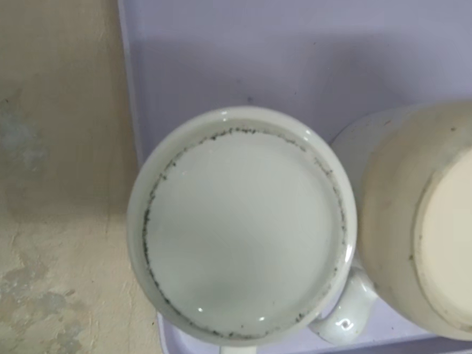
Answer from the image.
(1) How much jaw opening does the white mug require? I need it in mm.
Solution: 80
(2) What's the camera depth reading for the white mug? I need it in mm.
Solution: 123
